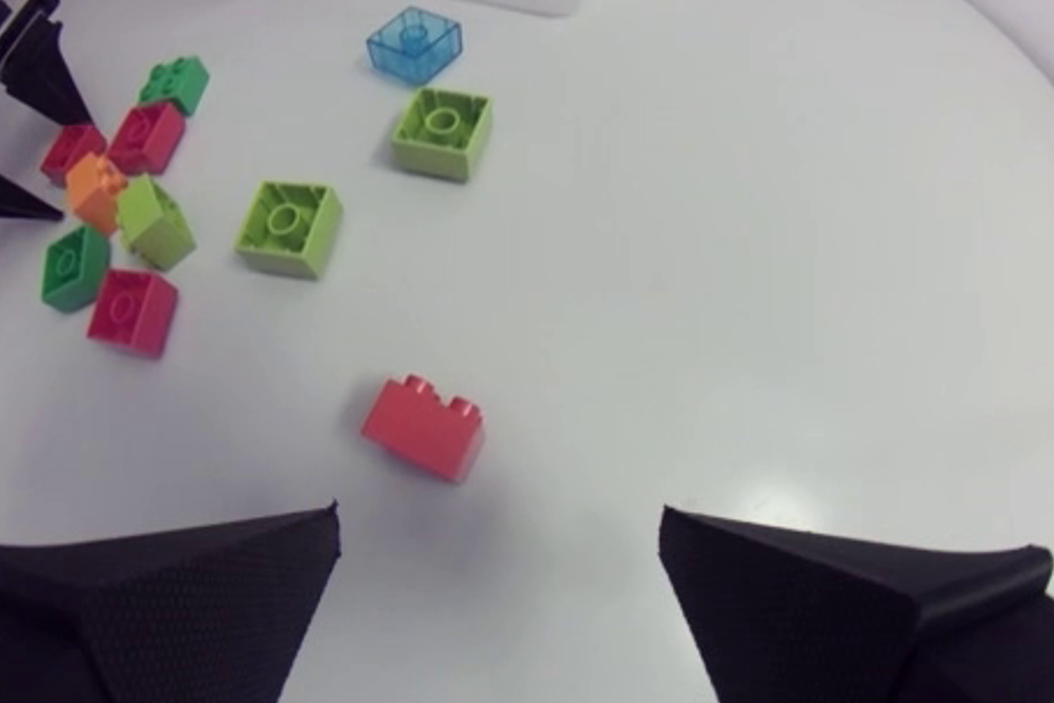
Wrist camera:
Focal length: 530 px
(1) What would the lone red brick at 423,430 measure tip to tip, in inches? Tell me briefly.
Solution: Lengthwise, the lone red brick at 423,430 comes in at around 1.3 in.
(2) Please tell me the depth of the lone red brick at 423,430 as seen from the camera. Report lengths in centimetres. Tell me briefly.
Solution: The estimated depth of the lone red brick at 423,430 from the camera is 15.3 cm.
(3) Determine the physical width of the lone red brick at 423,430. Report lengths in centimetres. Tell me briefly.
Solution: The lone red brick at 423,430 measures 2.2 cm across.
